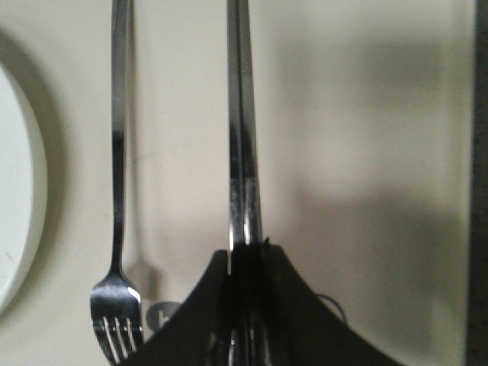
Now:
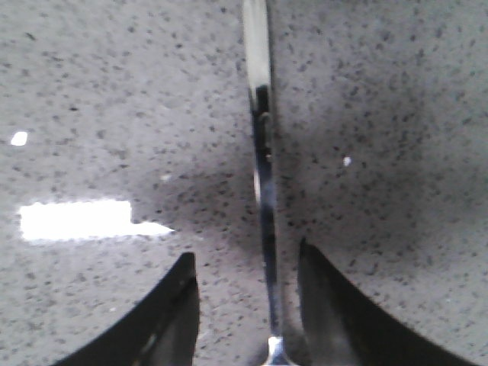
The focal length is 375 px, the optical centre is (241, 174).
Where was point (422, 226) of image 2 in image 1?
out of view
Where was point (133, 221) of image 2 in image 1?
out of view
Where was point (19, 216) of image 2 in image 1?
out of view
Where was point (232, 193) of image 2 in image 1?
out of view
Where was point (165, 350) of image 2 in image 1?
on the gripper
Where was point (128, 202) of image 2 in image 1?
out of view
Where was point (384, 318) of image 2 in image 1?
on the gripper
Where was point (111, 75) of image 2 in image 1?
out of view
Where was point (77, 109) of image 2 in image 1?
out of view
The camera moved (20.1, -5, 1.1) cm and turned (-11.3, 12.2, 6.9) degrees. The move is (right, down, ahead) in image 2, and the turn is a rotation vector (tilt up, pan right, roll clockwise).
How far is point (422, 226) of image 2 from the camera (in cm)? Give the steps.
In image 1: out of view, so can't triangulate
Depth by eye ≈ 15.3 cm
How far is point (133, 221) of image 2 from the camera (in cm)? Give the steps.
In image 1: out of view, so can't triangulate
Depth by eye ≈ 15.2 cm
